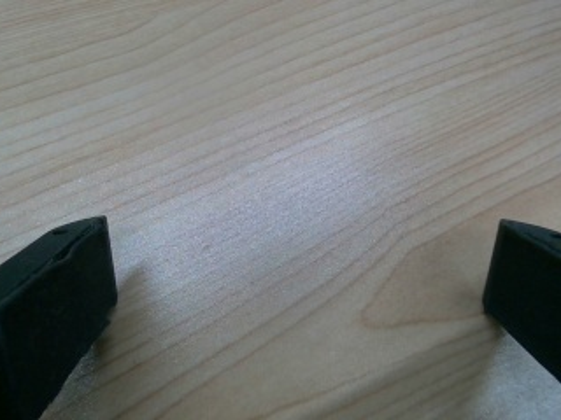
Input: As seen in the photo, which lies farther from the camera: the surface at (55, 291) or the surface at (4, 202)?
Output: the surface at (4, 202)
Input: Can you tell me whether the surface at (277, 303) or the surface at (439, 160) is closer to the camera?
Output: the surface at (277, 303)
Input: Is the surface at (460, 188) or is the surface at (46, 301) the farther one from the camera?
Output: the surface at (460, 188)
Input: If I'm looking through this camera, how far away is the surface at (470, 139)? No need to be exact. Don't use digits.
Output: thirteen centimetres
